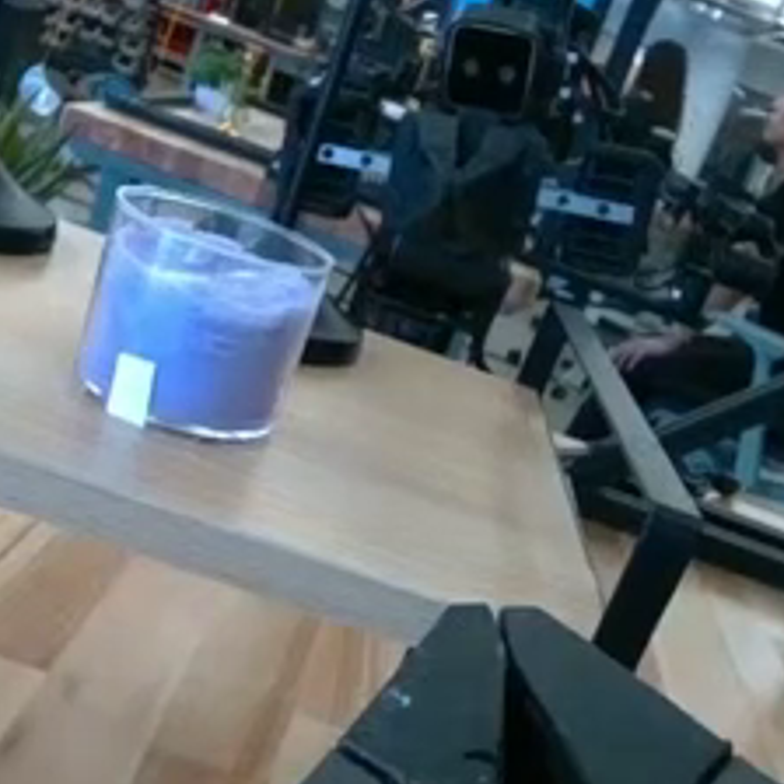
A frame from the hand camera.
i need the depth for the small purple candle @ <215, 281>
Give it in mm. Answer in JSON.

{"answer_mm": 253}

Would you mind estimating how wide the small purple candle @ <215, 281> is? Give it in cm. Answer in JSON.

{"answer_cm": 4.9}

